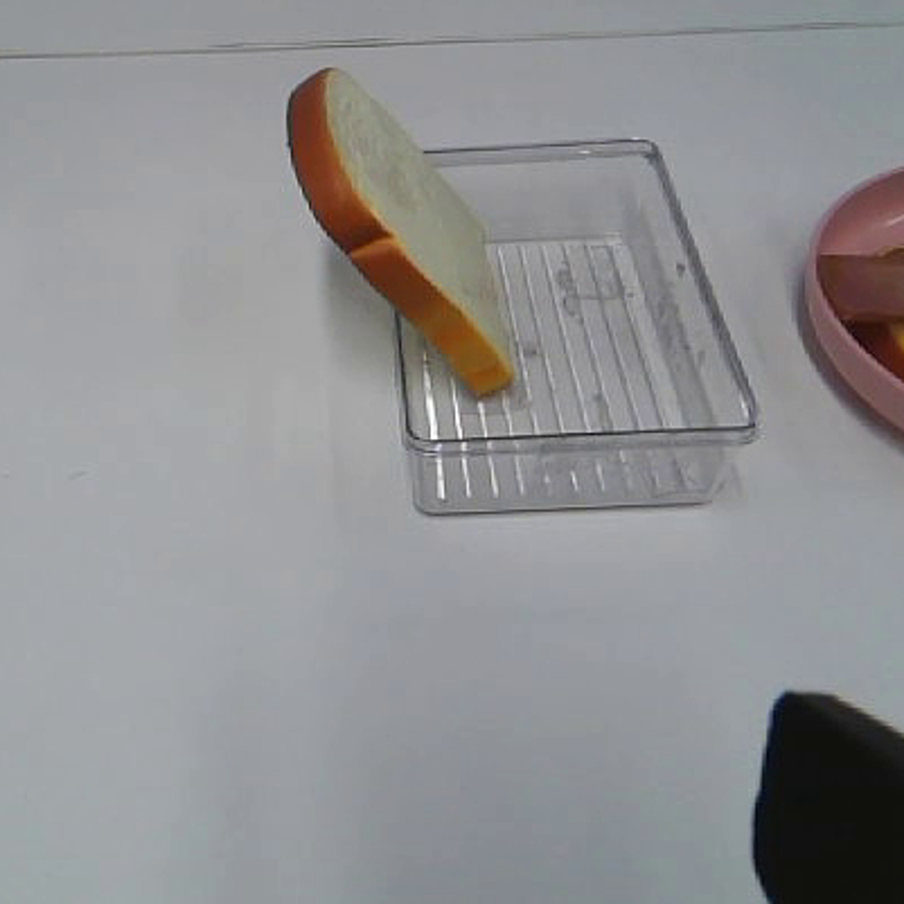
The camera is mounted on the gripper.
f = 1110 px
camera depth of the bread slice at x=373, y=185 (inches) = 17.1
the bread slice at x=373, y=185 left/right of gripper = right
TCP vertical move in camera frame for the bread slice at x=373, y=185 = up
